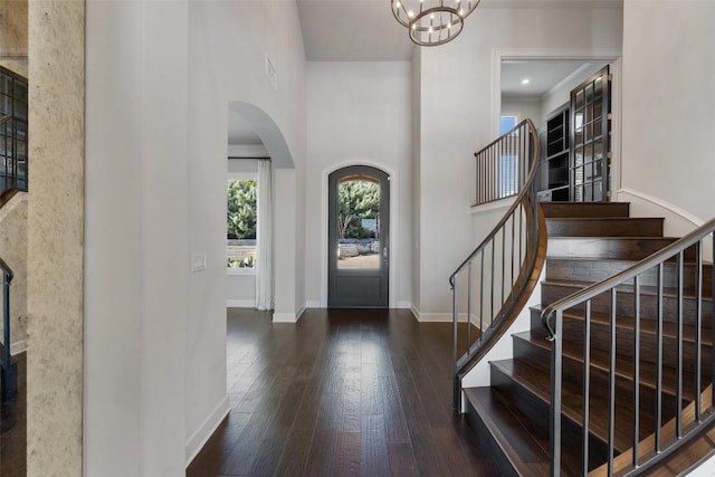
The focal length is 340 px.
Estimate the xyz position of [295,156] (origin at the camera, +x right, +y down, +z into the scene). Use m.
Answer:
(-0.94, -1.24, 5.09)

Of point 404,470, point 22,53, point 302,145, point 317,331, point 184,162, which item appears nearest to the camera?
point 22,53

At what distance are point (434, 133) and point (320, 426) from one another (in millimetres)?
4406

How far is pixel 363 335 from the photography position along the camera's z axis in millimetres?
4469

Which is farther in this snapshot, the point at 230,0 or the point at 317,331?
the point at 317,331

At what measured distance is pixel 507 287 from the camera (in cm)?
394

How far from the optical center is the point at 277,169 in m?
5.12

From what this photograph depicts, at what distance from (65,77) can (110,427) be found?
1351 mm

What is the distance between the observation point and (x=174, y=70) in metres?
1.48

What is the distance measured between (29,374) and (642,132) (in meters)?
4.83

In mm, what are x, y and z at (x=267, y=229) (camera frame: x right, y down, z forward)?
(-1616, -161, 6035)

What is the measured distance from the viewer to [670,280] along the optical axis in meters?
2.46

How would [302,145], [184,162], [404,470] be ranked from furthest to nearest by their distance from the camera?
1. [302,145]
2. [404,470]
3. [184,162]

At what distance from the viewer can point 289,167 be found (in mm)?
5070

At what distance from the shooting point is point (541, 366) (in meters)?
2.37

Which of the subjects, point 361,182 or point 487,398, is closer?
point 487,398

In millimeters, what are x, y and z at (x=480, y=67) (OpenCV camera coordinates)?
(1915, -2651, 5211)

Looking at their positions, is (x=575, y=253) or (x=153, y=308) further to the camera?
(x=575, y=253)

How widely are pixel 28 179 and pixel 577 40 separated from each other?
21.7 ft

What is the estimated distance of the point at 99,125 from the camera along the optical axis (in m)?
1.32

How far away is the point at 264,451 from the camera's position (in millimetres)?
2064

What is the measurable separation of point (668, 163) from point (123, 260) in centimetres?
424

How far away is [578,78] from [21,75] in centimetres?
813
